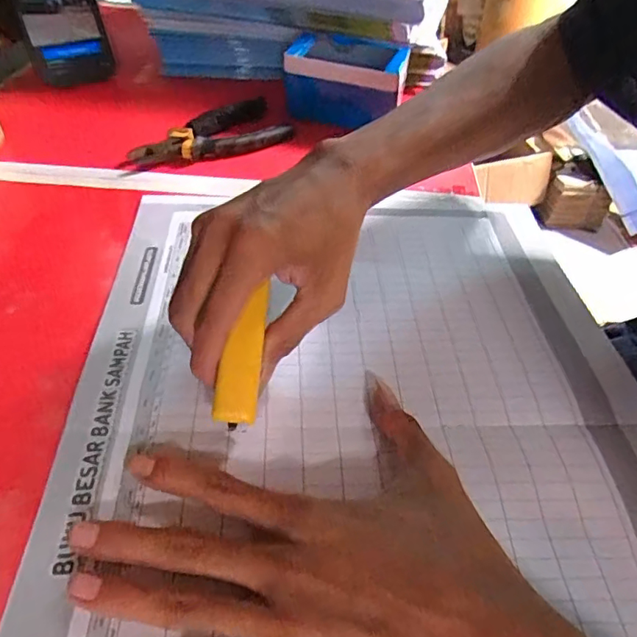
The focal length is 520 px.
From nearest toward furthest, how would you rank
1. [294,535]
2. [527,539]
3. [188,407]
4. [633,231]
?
[294,535], [527,539], [188,407], [633,231]

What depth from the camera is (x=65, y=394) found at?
11.48 inches

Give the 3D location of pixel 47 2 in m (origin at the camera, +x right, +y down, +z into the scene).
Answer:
(-0.285, -0.333, 0.551)

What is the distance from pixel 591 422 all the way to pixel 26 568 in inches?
11.53

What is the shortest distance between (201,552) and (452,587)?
0.103 meters

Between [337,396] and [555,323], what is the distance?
0.173 metres

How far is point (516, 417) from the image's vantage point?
0.970 ft

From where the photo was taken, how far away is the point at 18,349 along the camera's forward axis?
311mm

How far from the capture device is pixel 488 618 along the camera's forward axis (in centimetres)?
18.6

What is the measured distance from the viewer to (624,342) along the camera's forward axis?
464 millimetres

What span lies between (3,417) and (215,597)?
0.156 m

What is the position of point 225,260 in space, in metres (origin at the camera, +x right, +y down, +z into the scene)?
(-0.045, -0.028, 0.253)

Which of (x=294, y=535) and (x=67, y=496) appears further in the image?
(x=67, y=496)

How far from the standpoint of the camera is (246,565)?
0.215 m

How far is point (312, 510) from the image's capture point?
225 mm

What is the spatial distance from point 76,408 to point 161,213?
0.190 m

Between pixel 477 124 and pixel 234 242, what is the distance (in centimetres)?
19.2

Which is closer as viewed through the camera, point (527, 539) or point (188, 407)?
point (527, 539)

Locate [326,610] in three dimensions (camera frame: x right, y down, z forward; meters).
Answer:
(0.003, 0.110, 0.198)

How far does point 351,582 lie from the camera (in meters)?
0.200

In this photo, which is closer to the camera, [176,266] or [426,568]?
[426,568]

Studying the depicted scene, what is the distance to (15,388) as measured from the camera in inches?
11.43

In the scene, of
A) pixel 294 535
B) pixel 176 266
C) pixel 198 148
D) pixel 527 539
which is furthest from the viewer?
pixel 198 148
